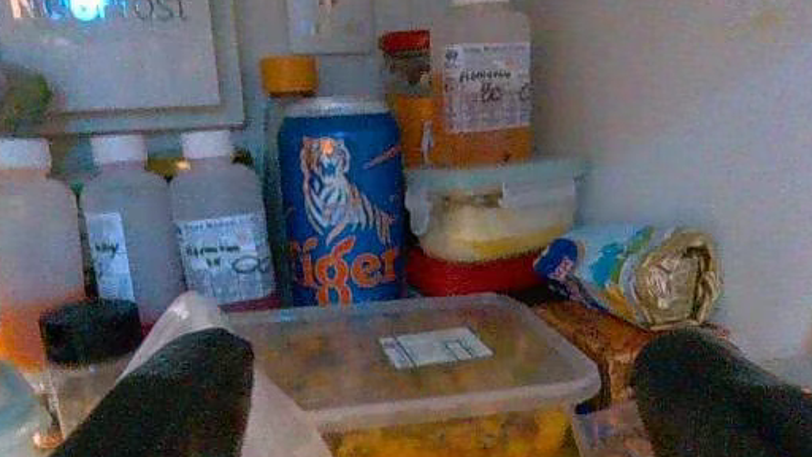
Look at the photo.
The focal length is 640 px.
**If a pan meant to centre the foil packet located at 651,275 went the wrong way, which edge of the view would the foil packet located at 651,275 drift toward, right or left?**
Right

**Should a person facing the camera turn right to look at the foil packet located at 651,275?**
No

